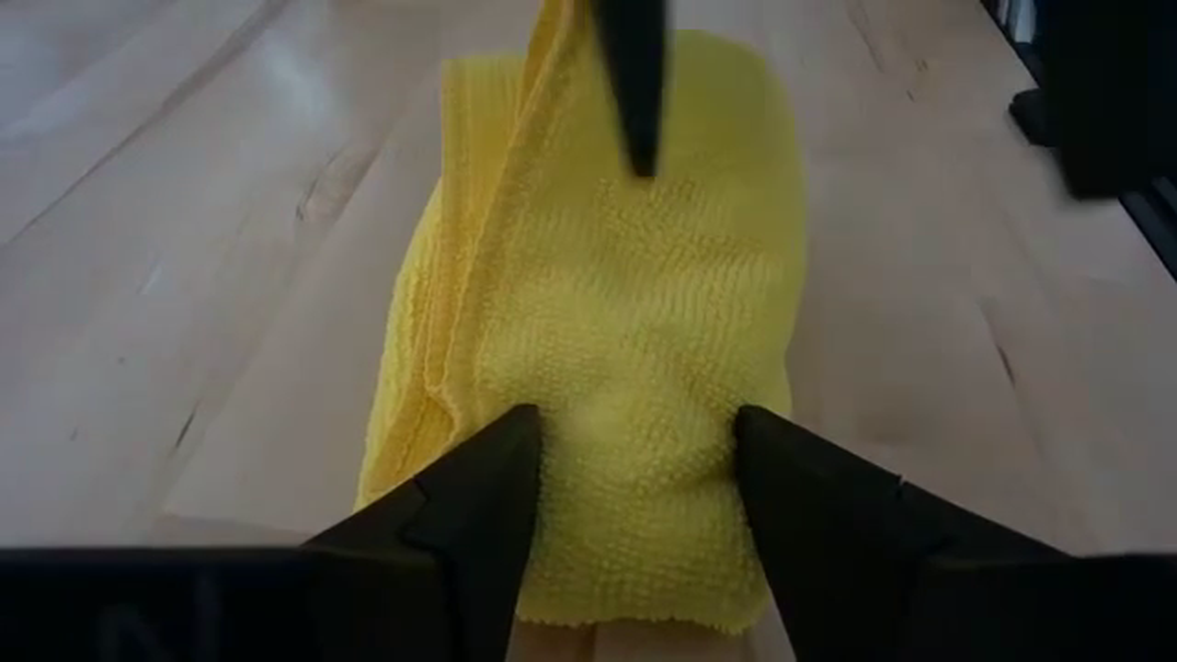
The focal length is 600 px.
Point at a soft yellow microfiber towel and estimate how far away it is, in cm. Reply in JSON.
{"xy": [598, 293], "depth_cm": 11.0}
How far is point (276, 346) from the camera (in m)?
0.148
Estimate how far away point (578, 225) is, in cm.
11.4
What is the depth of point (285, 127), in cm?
21.1
